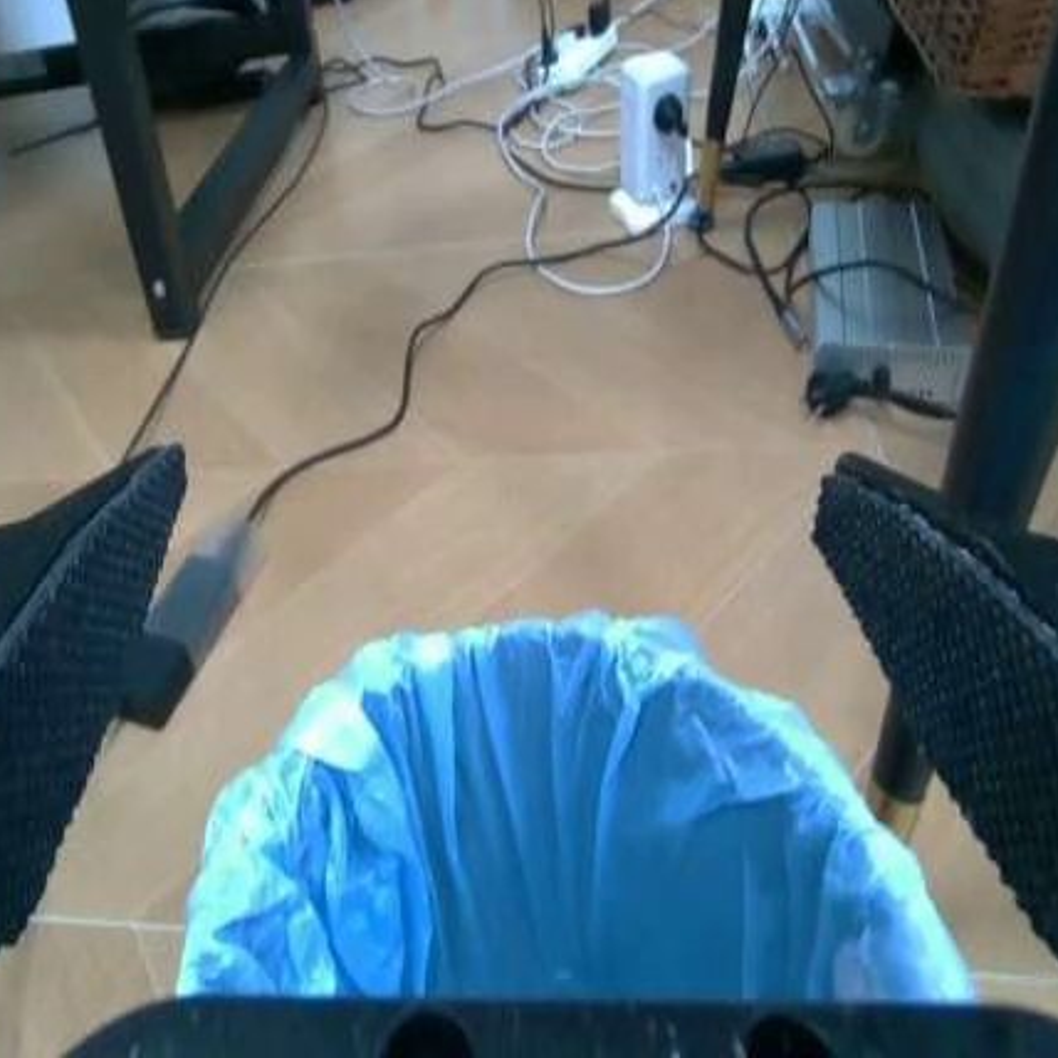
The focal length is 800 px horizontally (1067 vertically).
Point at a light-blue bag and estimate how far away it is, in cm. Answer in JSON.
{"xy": [537, 809], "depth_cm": 35.6}
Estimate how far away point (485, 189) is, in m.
1.22
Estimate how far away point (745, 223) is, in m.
1.04
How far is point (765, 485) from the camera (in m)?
0.73
